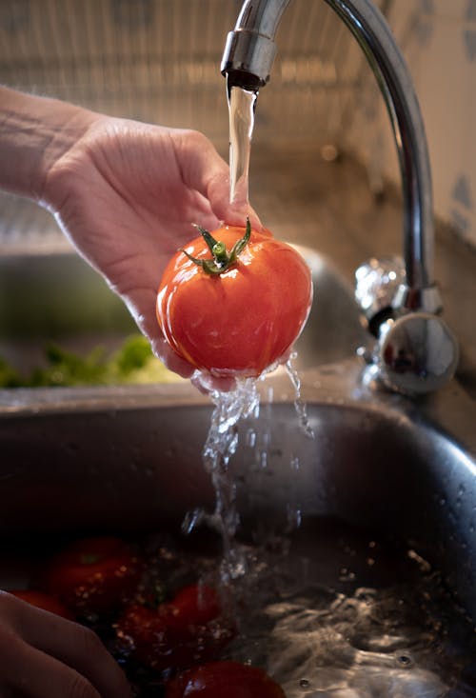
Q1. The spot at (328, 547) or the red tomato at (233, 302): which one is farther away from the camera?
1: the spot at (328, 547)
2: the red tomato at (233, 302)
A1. 1

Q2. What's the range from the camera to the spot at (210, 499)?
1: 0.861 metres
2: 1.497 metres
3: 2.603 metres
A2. 1

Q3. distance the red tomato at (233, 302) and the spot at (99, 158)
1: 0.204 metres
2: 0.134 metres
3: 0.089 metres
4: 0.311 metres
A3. 1

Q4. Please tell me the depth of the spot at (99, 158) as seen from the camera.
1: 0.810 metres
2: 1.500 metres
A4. 1

